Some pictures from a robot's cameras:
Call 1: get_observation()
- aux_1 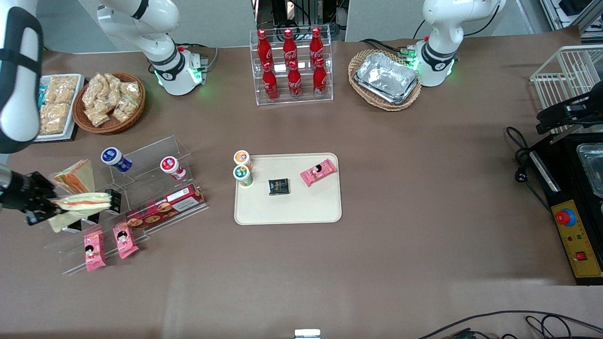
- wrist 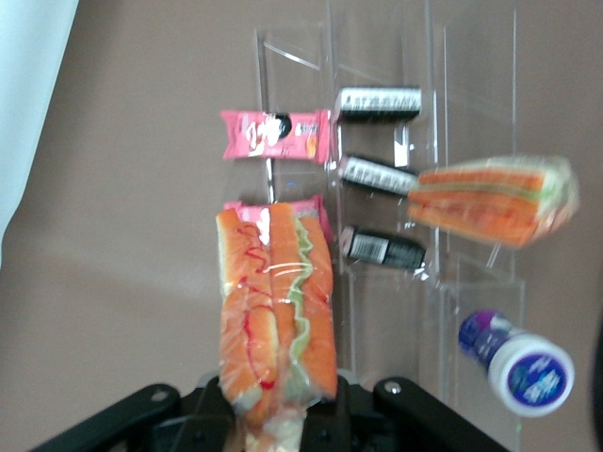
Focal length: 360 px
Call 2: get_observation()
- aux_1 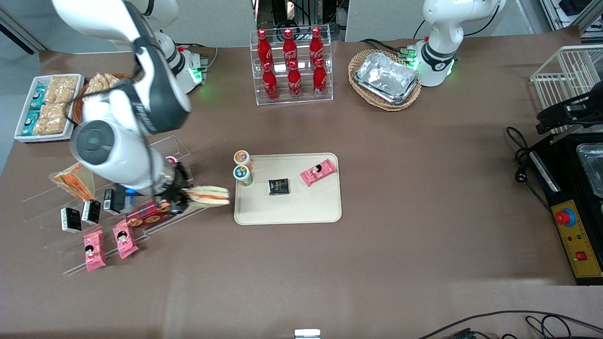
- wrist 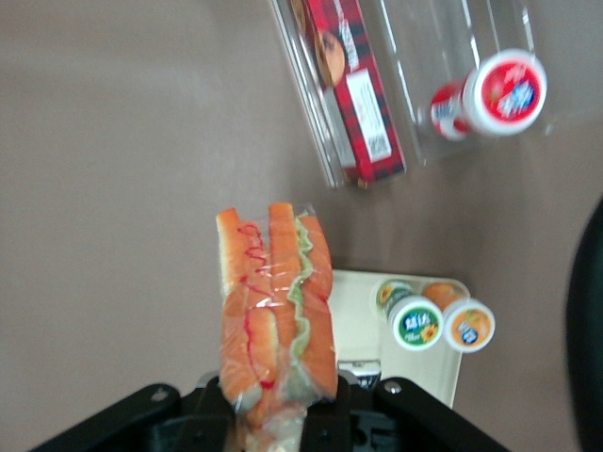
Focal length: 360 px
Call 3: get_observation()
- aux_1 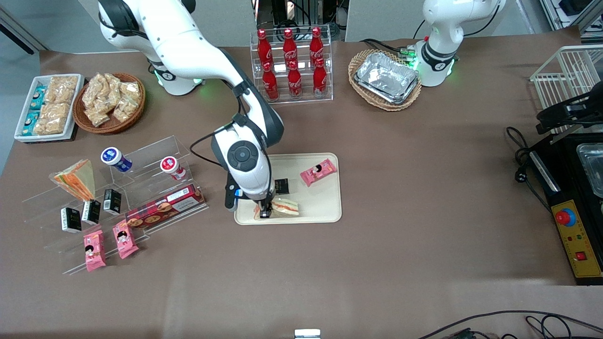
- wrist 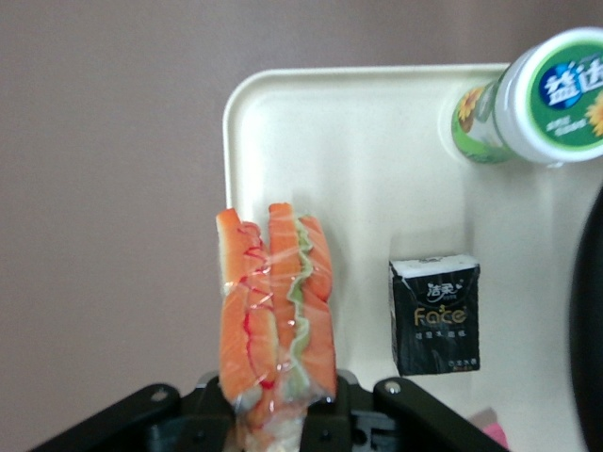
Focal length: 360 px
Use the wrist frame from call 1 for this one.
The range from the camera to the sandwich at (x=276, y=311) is 0.120 m.
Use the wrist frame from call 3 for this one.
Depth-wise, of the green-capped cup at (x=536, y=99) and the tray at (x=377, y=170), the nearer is the green-capped cup.
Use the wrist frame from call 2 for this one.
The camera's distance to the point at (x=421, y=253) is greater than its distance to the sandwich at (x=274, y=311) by 0.325 m.
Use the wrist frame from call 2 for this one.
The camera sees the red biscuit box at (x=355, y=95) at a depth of 0.307 m.
